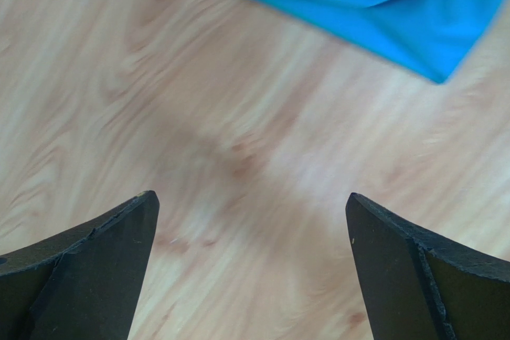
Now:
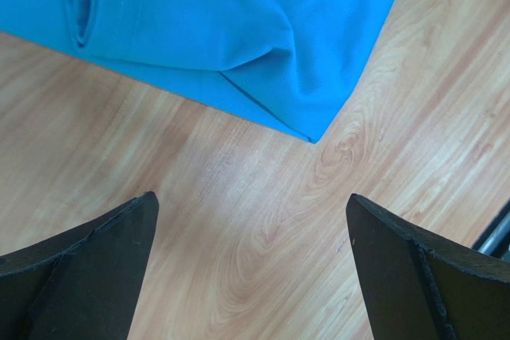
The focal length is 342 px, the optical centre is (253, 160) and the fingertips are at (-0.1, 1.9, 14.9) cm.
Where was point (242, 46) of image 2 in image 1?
out of view
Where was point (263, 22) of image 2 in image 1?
out of view
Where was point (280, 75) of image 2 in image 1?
[419, 11]
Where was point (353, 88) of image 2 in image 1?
[485, 26]
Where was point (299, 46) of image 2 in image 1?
out of view
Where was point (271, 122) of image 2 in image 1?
[406, 58]
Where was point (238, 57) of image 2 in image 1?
out of view
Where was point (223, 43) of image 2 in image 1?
out of view
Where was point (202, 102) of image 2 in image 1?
[347, 38]
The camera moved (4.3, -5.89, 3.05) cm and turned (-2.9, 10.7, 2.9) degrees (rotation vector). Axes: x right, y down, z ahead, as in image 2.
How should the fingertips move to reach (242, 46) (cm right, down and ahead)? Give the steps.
In image 1: out of view, so can't triangulate
Depth by eye ≈ 17.7 cm
Right of the camera = (x - centre x) * depth / focal length = (242 - 253) * 17.7 / 342 = -0.6 cm
Down from the camera = (y - centre y) * depth / focal length = (46 - 160) * 17.7 / 342 = -5.9 cm
Offset = (right, down, depth) - fingertips = (-0.6, -5.9, 17.7) - (-0.1, 1.9, 14.9) = (-0.5, -7.8, 2.8) cm
Between the fingers? no
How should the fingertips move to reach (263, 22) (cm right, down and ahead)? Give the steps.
In image 1: out of view, so can't triangulate
Depth by eye ≈ 17.8 cm
Right of the camera = (x - centre x) * depth / focal length = (263 - 253) * 17.8 / 342 = 0.5 cm
Down from the camera = (y - centre y) * depth / focal length = (22 - 160) * 17.8 / 342 = -7.2 cm
Offset = (right, down, depth) - fingertips = (0.5, -7.2, 17.8) - (-0.1, 1.9, 14.9) = (0.6, -9.1, 2.9) cm
Between the fingers? no
